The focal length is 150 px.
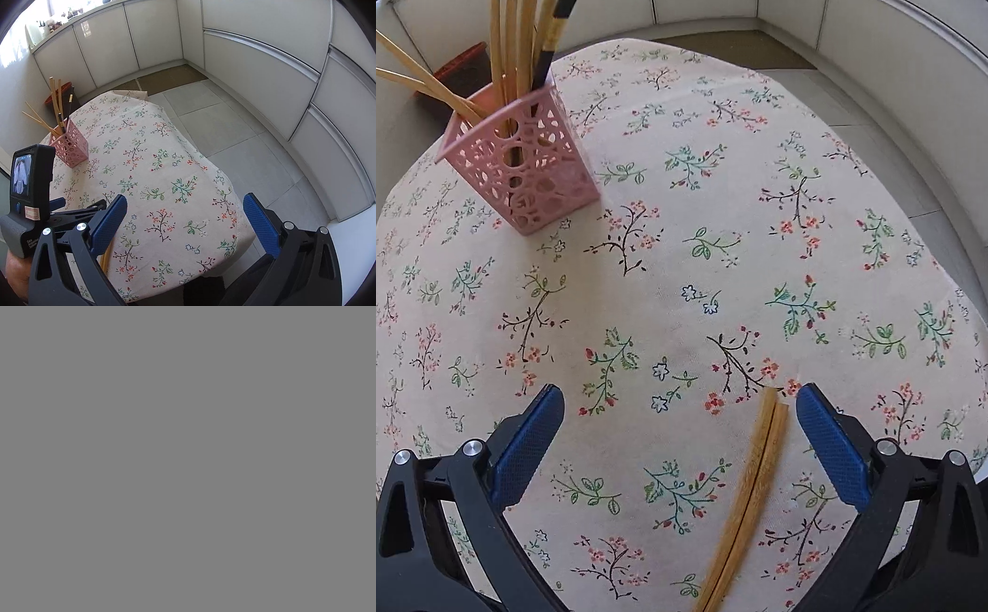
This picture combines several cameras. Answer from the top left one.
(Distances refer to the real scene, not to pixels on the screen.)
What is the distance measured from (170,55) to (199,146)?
37.26 inches

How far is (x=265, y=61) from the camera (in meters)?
0.415

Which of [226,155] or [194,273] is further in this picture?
[226,155]

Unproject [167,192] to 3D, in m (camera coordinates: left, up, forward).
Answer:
(0.032, -0.066, 0.252)

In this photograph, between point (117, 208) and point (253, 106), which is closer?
point (117, 208)

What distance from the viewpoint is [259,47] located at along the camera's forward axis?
39.6cm

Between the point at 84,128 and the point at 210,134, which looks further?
the point at 210,134

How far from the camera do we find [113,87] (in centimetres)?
106.9

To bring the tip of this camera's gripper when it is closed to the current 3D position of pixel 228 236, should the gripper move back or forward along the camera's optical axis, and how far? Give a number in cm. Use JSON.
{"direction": "forward", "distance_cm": 6.9}

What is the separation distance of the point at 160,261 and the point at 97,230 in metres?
0.173

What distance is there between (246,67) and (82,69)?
1.160 meters

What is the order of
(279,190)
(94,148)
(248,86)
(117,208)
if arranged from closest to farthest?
(117,208)
(94,148)
(279,190)
(248,86)

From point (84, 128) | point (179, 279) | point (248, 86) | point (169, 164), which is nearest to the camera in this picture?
point (179, 279)

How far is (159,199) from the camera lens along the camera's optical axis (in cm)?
24.6

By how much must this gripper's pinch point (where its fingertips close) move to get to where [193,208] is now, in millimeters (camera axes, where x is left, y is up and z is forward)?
(-11, -51, 102)

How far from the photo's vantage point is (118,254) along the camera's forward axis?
190mm

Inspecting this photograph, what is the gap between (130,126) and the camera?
14.26 inches

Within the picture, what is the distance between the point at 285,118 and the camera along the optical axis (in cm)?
46.2

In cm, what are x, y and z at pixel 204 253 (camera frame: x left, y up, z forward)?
(-2.8, -15.2, 18.7)

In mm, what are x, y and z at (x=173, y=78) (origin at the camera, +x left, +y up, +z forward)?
(96, 616, 1034)

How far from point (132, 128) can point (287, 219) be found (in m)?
0.613

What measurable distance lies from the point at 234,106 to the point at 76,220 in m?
0.854

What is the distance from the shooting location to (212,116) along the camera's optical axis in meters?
0.736

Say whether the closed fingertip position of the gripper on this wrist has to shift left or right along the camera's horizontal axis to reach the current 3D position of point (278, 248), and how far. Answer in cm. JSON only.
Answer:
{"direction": "right", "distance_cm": 5.0}

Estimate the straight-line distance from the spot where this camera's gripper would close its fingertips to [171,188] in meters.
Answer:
0.131

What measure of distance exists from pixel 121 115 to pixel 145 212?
30.2 centimetres

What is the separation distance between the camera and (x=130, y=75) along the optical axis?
106.5cm
